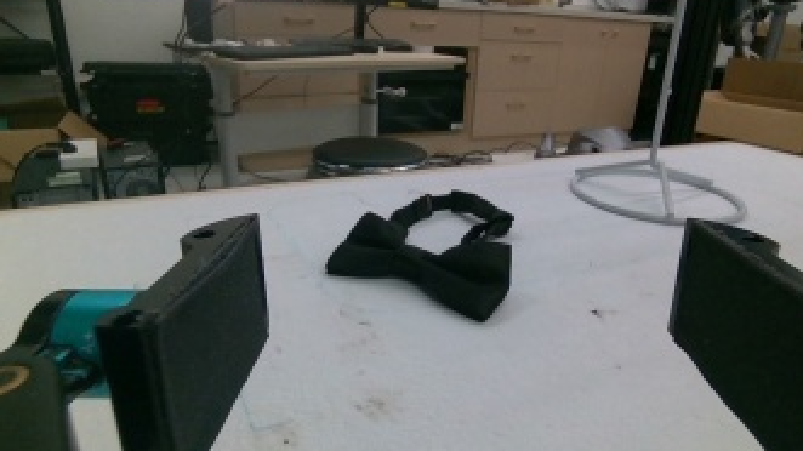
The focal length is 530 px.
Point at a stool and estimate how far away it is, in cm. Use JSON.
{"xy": [348, 156], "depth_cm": 135.2}
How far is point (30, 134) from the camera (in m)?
1.810
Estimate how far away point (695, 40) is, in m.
1.469
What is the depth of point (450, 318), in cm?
25.1
